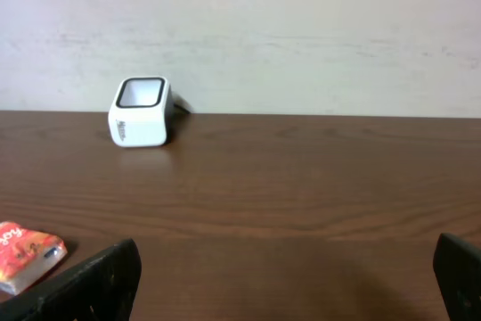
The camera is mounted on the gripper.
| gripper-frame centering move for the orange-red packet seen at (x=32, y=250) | 22.4 centimeters to the left, 10.9 centimeters down |
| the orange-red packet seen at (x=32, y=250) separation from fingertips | 27.9 centimeters |
